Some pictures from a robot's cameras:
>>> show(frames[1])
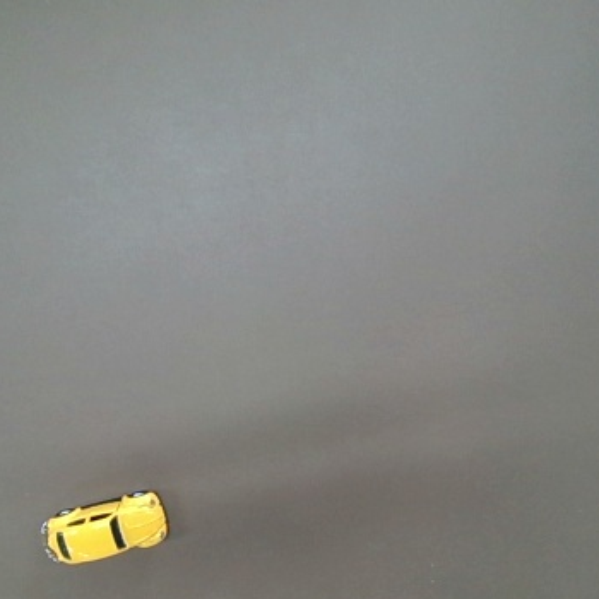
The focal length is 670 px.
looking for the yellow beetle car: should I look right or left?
Left
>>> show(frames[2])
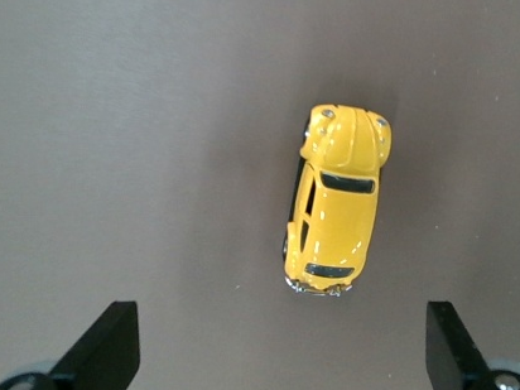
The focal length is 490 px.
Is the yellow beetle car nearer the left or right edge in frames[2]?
Right
